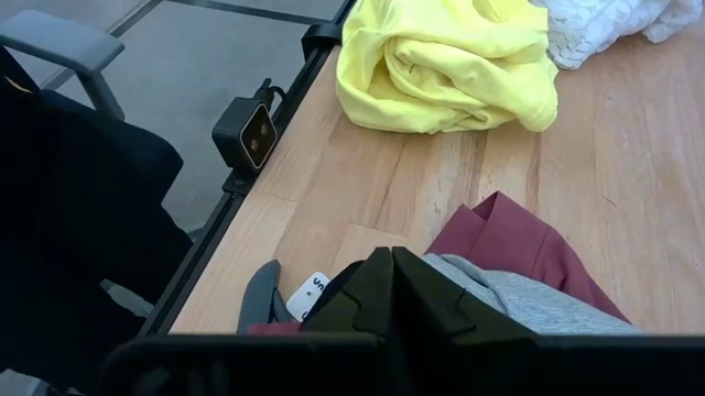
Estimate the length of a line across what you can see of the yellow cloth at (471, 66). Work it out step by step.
Actual size ≈ 20.5 cm
Edges: (336, 66), (555, 66)
Size in the image = 555 − 336 = 219 px
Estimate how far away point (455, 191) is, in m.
0.298
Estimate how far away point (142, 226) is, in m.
0.649
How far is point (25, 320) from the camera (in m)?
0.531
